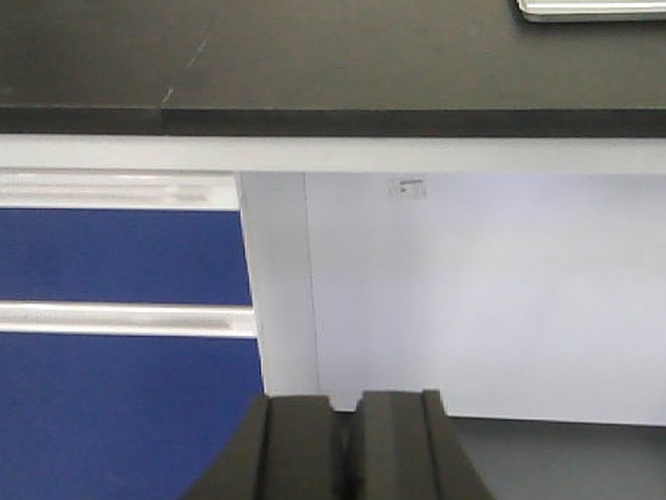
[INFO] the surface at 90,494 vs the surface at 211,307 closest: the surface at 211,307
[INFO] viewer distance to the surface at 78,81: 0.590 metres
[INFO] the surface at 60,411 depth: 0.800 metres
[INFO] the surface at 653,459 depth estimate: 1.179 metres
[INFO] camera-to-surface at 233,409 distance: 0.772 metres
